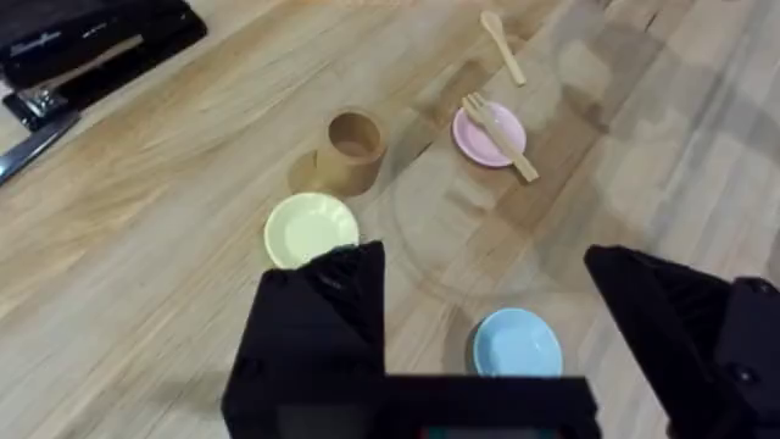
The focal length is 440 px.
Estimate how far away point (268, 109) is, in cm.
43.3
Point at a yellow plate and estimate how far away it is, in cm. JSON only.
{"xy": [312, 223], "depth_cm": 39.1}
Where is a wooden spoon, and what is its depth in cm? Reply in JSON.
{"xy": [489, 17], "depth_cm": 54.0}
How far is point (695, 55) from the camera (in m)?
0.594
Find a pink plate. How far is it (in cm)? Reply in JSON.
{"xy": [478, 146], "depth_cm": 45.7}
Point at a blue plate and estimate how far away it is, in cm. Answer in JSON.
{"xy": [516, 342], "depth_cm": 38.3}
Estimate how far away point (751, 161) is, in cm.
53.5
